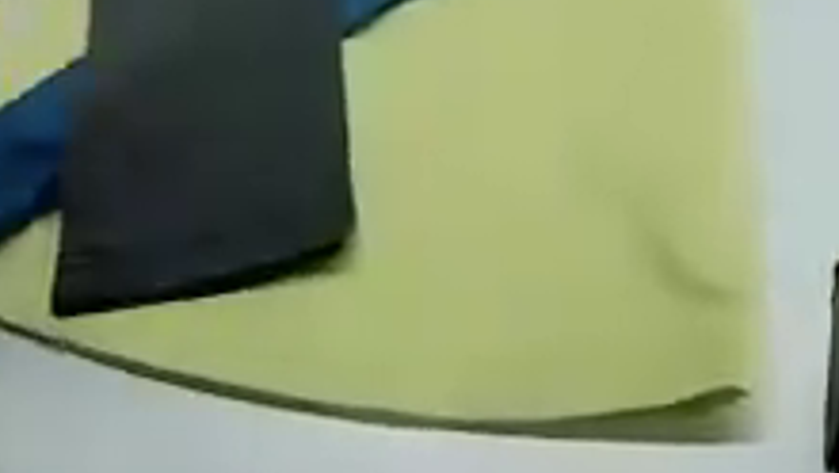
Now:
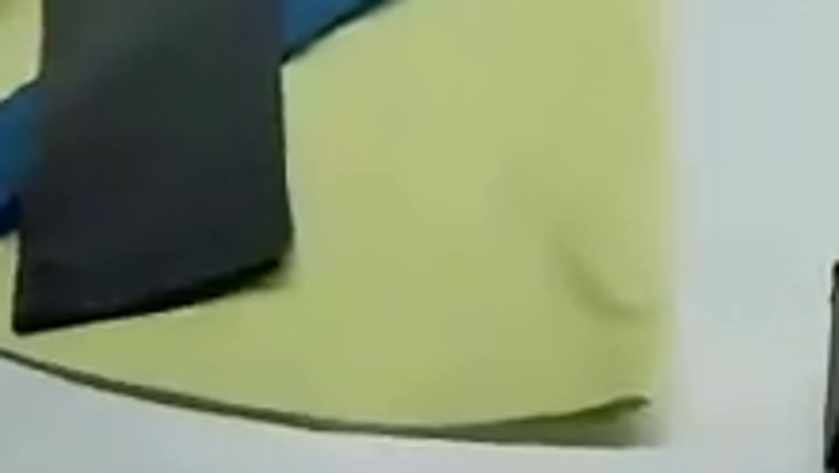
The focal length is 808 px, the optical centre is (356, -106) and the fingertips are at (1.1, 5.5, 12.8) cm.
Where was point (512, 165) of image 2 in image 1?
[585, 144]
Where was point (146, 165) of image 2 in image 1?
[197, 144]
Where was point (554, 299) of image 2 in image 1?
[638, 282]
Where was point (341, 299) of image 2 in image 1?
[406, 281]
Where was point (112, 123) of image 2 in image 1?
[160, 103]
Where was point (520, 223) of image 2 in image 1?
[597, 203]
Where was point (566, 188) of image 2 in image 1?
[643, 167]
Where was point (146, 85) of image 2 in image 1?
[197, 64]
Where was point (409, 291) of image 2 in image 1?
[480, 275]
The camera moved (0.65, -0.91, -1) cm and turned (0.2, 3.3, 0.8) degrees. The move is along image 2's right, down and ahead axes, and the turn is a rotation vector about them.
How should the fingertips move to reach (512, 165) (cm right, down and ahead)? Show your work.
Match in image 1: (585, 144)
Lens distortion: too large to triangulate
Depth by eye ≈ 20.3 cm
Right of the camera ≈ 4.1 cm
Down from the camera ≈ 7.2 cm
Offset = (right, down, depth) − fingertips = (4.1, 7.2, 20.3) − (1.1, 5.5, 12.8) = (3.0, 1.7, 7.5) cm
Would the fingertips close on that exact spot? no
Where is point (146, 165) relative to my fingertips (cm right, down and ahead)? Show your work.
Match in image 1: (197, 144)
Lens distortion: too large to triangulate
Depth by eye ≈ 24.8 cm
Right of the camera ≈ -6.9 cm
Down from the camera ≈ 8.9 cm
Offset = (right, down, depth) − fingertips = (-6.9, 8.9, 24.8) − (1.1, 5.5, 12.8) = (-8.0, 3.4, 12.0) cm
Would the fingertips close on that exact spot? no
